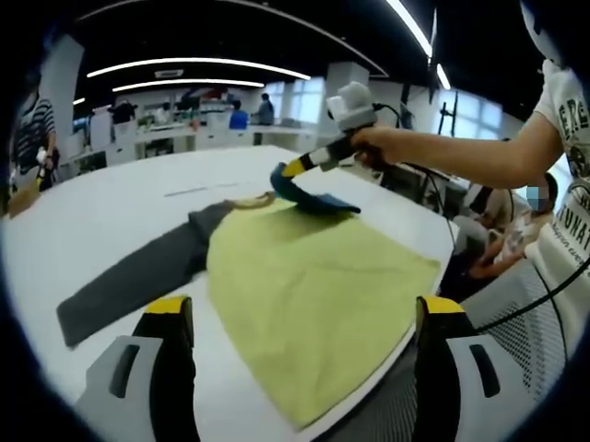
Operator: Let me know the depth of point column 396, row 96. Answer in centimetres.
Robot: 377.2 cm
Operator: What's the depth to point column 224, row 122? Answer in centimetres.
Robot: 219.3 cm
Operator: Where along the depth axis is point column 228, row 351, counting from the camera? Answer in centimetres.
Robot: 15.4 cm
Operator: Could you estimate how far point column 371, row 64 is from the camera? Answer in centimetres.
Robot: 329.7 cm
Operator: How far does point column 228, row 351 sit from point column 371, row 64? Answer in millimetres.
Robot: 5097 mm
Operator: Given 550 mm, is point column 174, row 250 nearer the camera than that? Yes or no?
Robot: yes
